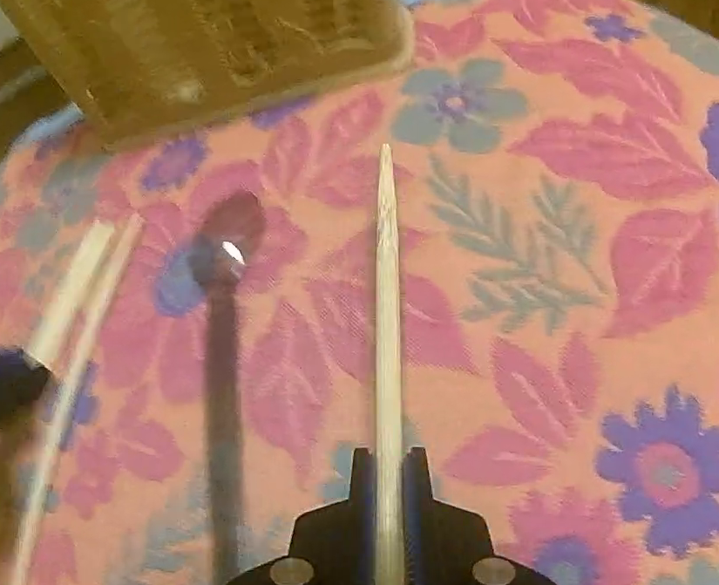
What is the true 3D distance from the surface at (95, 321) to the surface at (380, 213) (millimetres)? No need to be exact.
129 mm

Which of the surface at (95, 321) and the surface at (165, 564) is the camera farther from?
the surface at (95, 321)

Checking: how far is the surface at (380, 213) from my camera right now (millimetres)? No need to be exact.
190 mm

